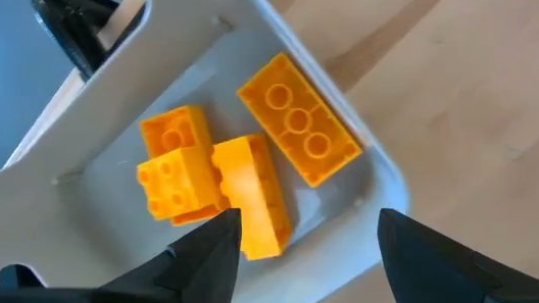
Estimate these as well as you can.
Give me the in-plane correction for aiming the gripper at the yellow-orange block located at column 175, row 130.
3 in left and 0 in up

